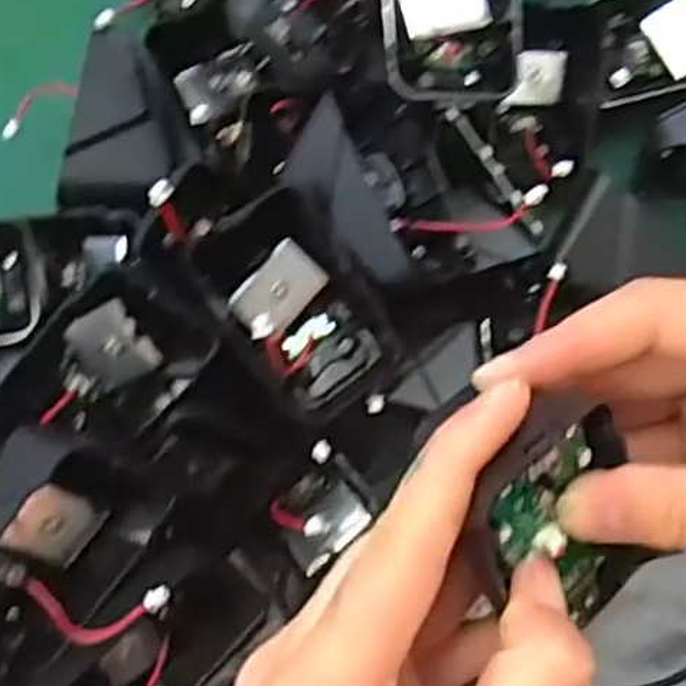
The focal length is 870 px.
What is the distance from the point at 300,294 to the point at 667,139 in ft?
0.49

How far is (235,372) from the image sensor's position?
0.899 ft

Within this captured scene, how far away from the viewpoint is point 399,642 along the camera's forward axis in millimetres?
189

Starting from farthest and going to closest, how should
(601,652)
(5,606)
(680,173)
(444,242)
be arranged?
(601,652)
(680,173)
(444,242)
(5,606)

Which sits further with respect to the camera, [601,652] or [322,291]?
[601,652]

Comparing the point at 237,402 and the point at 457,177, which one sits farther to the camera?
the point at 457,177

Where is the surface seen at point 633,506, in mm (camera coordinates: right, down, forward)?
(69, 38, 204)

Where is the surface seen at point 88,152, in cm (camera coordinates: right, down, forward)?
(-8.8, -6.7, 30.4)

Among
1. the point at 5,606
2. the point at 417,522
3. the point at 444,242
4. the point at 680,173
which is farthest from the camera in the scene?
the point at 680,173

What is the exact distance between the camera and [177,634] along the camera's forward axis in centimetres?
29.4

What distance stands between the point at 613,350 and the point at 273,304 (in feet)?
0.39

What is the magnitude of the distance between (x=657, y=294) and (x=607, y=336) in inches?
0.65

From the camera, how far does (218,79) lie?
12.86 inches

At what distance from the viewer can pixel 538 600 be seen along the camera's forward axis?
0.664 feet

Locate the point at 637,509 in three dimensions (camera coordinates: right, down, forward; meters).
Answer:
(0.070, 0.039, 0.204)

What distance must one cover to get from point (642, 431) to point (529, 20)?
0.16 m

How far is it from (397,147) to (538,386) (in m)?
0.12

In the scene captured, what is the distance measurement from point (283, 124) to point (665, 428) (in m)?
0.16

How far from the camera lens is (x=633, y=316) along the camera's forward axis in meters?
0.21

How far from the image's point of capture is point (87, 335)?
0.28 metres

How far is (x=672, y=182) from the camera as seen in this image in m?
0.33

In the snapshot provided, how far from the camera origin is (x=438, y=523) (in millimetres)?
188

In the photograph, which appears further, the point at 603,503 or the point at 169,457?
the point at 169,457
